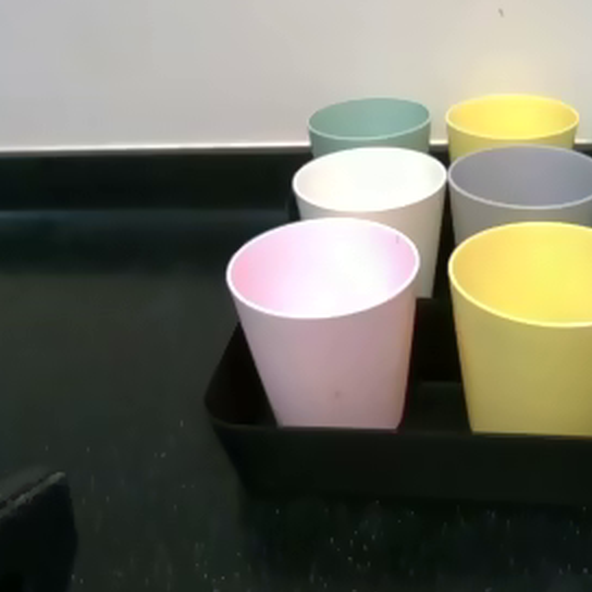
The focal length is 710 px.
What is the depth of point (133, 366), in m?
0.376
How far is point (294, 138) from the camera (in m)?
0.500
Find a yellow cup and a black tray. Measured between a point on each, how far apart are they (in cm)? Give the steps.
Yellow cup: pixel (549, 327), depth ≈ 22.7 cm
Black tray: pixel (342, 453), depth ≈ 27.0 cm
Difference across the image ≈ 8.4 cm
Depth difference = 27.0 − 22.7 = 4.3 cm
Total distance = √(difference across the image² + depth difference²) = √(8.4² + 4.3²) = 9.4 cm
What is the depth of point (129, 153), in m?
0.512
